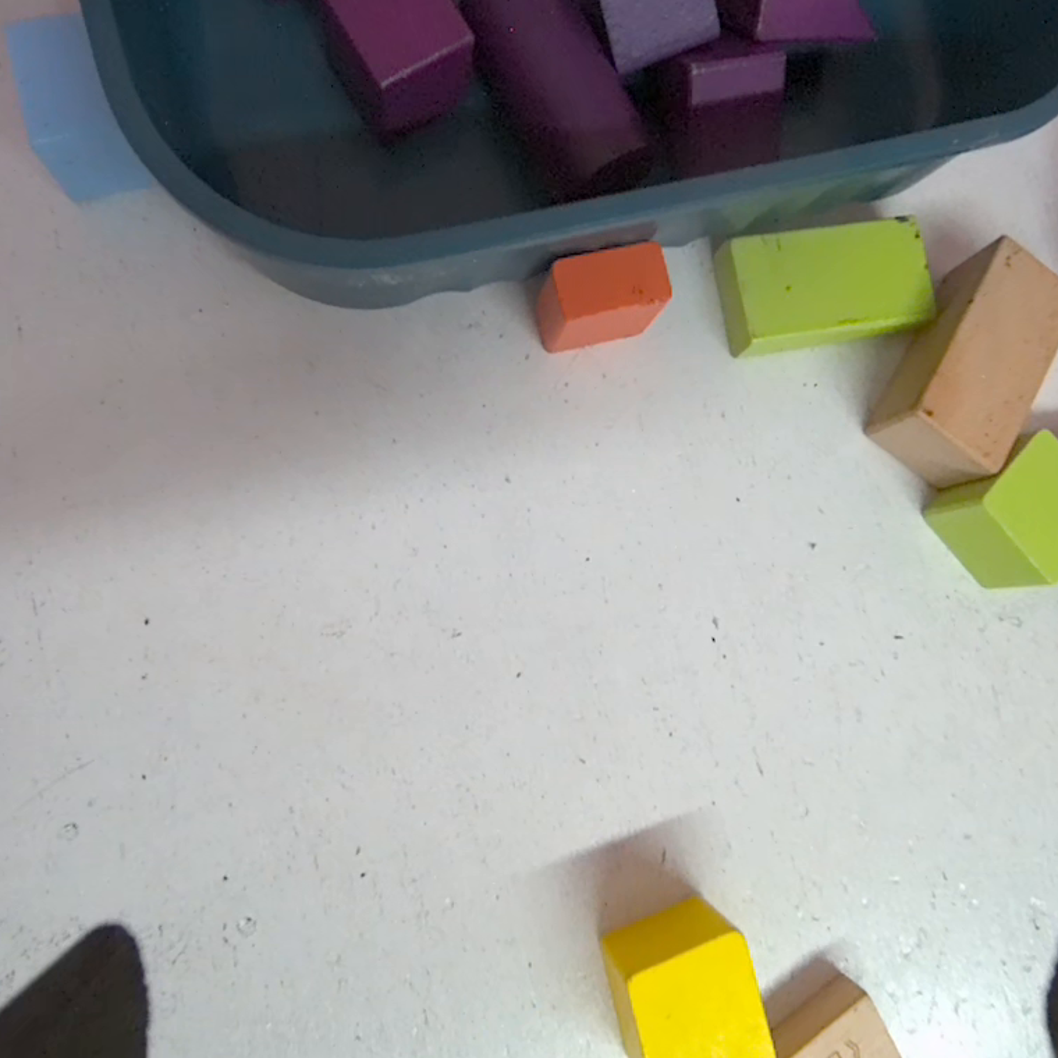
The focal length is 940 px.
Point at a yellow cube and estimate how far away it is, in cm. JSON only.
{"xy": [689, 1004], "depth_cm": 20.9}
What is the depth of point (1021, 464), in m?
0.249
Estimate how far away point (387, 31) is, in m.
0.229
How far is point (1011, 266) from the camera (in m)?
0.260
